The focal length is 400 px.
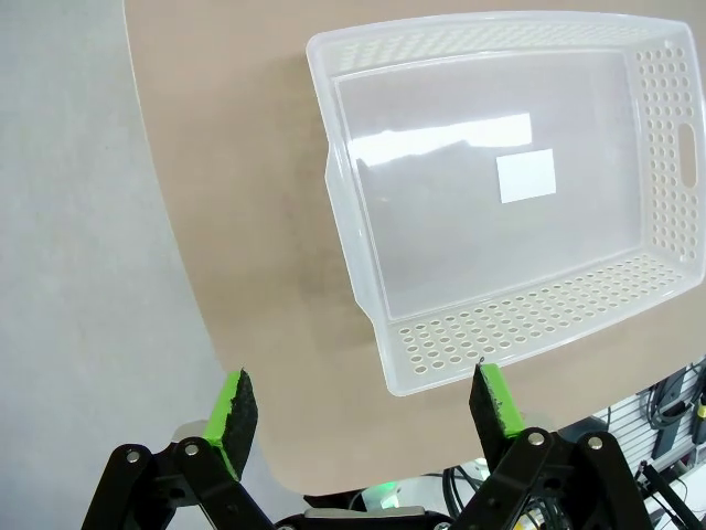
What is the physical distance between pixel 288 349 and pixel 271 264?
0.071 meters

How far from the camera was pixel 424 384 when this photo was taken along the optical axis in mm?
241

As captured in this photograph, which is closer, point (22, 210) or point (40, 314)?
point (22, 210)

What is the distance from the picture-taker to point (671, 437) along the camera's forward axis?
0.633m

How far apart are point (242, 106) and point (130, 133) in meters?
1.018

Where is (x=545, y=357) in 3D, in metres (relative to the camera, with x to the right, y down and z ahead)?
(0.181, 0.082, 0.339)

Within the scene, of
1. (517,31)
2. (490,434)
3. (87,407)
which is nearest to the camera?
(490,434)

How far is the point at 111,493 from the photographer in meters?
0.070

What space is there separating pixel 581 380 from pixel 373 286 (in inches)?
11.08

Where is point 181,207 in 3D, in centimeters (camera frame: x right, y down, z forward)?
(-12.2, -4.5, 26.6)

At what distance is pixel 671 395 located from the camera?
0.576 metres

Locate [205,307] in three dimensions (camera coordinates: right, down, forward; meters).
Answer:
(-0.112, 0.029, 0.291)

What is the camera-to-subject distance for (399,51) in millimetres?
219

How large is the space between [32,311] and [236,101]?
147.3 cm

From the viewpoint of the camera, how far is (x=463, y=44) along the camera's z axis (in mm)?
223

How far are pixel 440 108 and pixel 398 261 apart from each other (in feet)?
0.376

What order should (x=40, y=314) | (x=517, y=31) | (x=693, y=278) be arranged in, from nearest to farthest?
(x=517, y=31) → (x=693, y=278) → (x=40, y=314)

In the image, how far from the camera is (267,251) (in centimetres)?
28.2

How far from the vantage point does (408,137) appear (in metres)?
0.264

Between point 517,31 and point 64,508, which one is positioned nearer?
point 517,31

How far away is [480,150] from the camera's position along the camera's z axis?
10.70 inches

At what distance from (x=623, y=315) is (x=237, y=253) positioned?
285 millimetres

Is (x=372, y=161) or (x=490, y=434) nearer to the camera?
(x=490, y=434)
